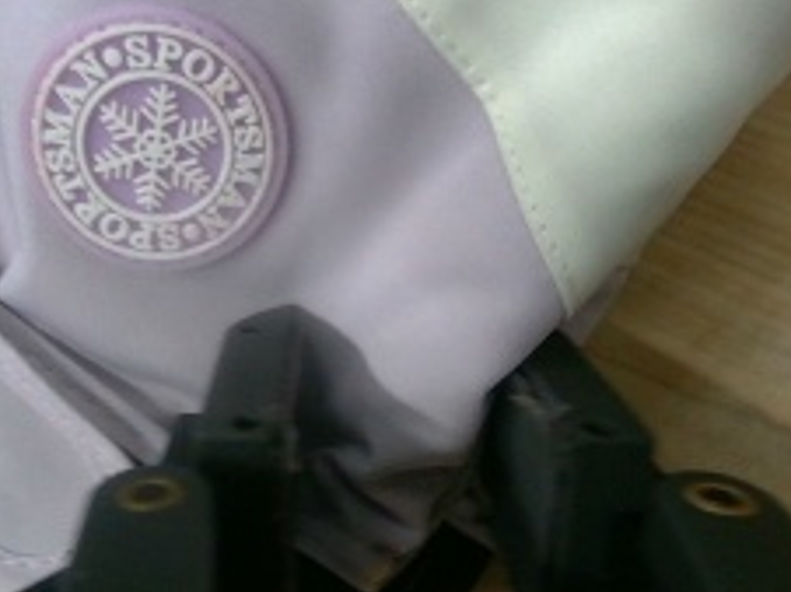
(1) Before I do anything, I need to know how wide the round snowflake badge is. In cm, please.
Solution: 3.3 cm
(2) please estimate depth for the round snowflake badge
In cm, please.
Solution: 9.4 cm
